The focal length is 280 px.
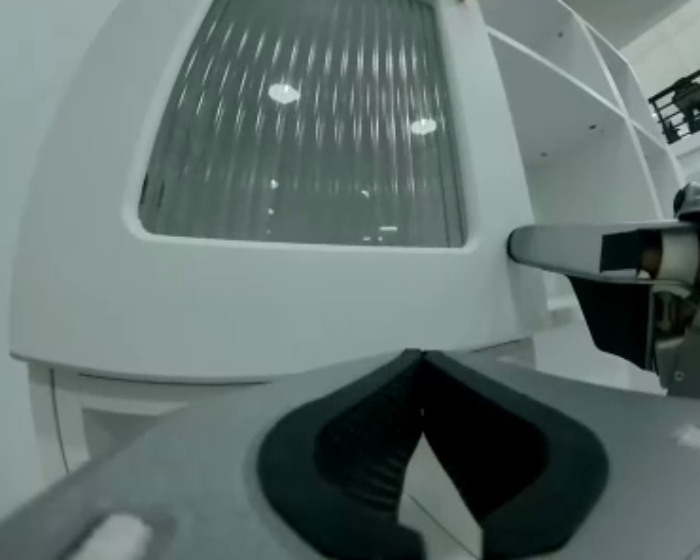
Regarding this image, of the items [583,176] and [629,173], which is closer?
[629,173]

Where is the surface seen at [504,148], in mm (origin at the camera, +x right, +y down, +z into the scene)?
(111, -94, 171)

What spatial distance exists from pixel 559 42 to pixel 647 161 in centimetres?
38.5

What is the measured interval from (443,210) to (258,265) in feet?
0.357

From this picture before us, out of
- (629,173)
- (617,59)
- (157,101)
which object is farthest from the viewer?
(617,59)

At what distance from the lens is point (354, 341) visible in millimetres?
146

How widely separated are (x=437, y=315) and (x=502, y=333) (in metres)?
0.047

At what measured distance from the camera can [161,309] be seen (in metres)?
0.116

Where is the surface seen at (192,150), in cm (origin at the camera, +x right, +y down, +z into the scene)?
(-8.2, -6.0, 12.9)

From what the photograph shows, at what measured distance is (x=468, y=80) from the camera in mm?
169

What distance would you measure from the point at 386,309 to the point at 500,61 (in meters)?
0.345

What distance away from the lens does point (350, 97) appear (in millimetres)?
153

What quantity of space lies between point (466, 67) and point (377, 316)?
0.200 metres

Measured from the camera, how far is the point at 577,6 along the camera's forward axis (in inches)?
83.19

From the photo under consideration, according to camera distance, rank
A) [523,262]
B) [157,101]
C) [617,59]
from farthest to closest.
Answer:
[617,59] → [523,262] → [157,101]

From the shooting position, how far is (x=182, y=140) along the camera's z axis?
0.418 ft

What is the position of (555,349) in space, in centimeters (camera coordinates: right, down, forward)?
(39.1, 15.6, 47.8)

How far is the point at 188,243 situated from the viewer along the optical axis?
0.121 metres

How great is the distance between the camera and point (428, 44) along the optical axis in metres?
0.172

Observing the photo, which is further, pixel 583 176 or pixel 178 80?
pixel 583 176

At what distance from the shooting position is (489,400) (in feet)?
0.239

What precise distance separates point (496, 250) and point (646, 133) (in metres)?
0.605

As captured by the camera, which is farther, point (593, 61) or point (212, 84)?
point (593, 61)
